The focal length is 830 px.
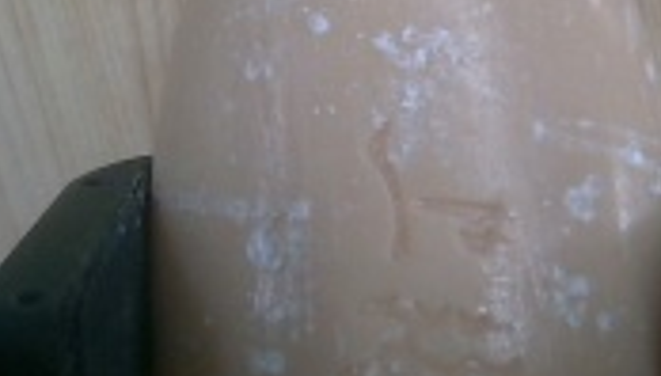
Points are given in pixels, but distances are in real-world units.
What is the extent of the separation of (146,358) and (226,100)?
0.091 ft

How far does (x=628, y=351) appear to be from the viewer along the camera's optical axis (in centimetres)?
7.1

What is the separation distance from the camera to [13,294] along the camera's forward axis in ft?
0.215

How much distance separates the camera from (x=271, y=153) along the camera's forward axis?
71 millimetres

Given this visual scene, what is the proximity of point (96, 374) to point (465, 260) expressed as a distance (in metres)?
0.032

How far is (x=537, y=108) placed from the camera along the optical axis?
7.0 cm

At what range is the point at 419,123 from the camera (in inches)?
2.74

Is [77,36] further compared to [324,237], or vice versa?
[77,36]

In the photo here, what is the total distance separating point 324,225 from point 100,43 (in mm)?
108

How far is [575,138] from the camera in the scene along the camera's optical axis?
71 mm

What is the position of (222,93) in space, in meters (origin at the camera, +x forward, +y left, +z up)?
(0.073, 0.010, 0.008)

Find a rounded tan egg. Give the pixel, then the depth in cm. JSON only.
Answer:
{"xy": [412, 271], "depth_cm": 6.9}

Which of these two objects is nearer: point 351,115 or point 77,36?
point 351,115

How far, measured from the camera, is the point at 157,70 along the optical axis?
0.163m

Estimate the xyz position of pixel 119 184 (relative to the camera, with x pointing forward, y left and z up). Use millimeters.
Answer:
(84, 21, 0)

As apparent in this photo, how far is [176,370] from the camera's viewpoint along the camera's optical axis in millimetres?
78
